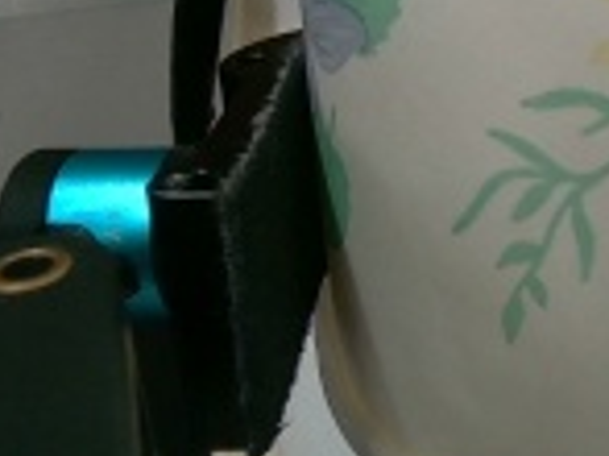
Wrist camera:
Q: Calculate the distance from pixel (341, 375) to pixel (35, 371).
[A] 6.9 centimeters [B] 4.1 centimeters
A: B
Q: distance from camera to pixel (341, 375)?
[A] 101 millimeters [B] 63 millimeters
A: A
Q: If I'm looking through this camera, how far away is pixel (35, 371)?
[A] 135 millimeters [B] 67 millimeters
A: B
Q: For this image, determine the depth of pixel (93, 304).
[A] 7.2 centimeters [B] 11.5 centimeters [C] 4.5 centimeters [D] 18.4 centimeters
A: A
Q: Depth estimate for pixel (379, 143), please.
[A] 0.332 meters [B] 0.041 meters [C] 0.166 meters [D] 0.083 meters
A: D
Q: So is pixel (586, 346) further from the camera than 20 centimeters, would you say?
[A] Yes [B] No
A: B
